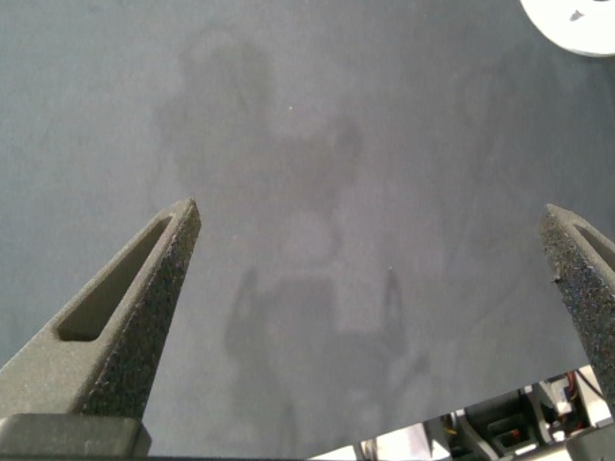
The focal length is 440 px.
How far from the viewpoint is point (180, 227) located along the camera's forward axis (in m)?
0.112

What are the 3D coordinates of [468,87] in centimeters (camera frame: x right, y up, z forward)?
(13.2, 11.8, 35.1)

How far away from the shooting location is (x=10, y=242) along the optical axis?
32.9 cm

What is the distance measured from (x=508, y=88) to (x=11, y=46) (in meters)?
0.390

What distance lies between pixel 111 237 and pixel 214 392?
13.8 cm

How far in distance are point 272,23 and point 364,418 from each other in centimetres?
31.5

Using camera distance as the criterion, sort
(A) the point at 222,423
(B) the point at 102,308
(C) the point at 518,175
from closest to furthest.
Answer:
(B) the point at 102,308
(A) the point at 222,423
(C) the point at 518,175

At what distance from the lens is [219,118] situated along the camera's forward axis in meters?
0.341

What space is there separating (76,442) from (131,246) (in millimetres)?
47

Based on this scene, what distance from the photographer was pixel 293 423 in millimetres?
328

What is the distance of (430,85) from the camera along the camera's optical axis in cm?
35.0

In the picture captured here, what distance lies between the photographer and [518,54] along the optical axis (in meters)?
0.355

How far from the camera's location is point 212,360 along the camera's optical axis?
33.0cm

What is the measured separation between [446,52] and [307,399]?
11.71 inches

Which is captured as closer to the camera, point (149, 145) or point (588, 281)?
point (588, 281)

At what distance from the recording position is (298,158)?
1.122 feet

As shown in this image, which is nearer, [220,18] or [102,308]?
[102,308]

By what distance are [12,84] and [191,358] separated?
0.802 ft

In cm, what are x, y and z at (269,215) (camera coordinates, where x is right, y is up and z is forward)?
(-2.8, 1.1, 33.8)

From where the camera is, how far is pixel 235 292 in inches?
13.13

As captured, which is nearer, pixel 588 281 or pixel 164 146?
pixel 588 281

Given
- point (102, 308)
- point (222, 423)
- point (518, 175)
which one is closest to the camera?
point (102, 308)

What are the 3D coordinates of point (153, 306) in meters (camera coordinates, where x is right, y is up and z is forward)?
(-0.033, -0.016, 0.095)
